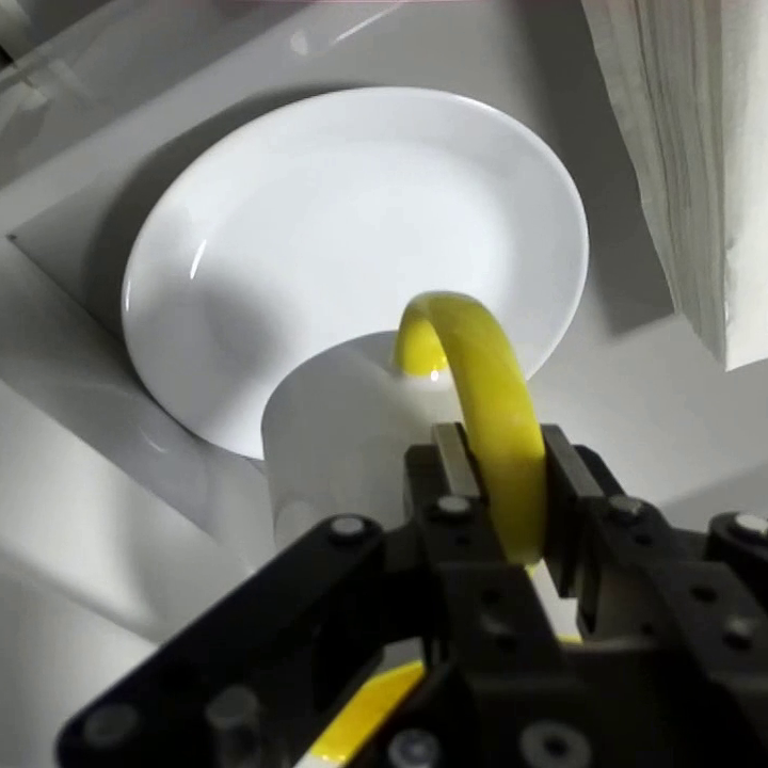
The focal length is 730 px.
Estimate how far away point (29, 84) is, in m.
0.218
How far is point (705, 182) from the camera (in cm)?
25.5
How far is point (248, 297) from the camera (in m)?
0.296
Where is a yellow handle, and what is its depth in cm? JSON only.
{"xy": [450, 337], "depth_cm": 16.4}
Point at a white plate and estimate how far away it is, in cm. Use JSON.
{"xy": [384, 193], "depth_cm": 27.6}
